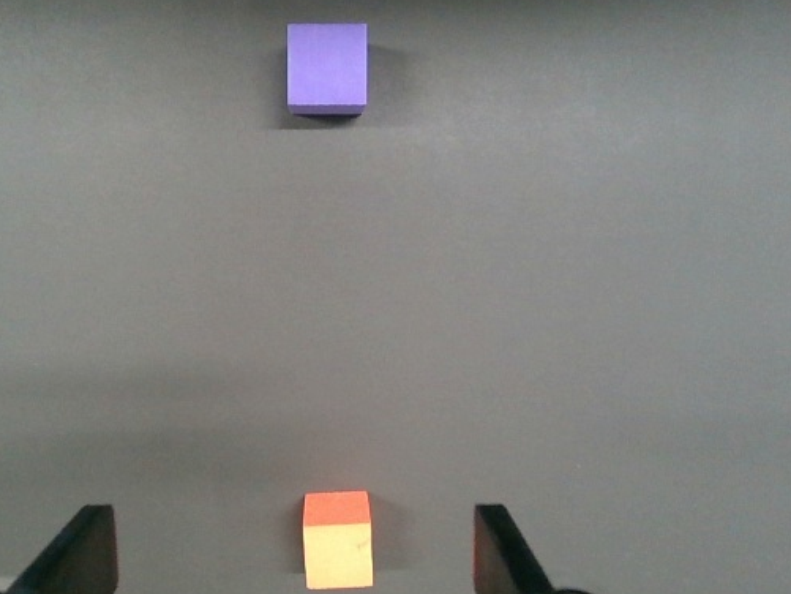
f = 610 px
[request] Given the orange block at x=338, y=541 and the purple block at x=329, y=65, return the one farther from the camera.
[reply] The orange block.
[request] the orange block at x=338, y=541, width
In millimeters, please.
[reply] 62 mm.
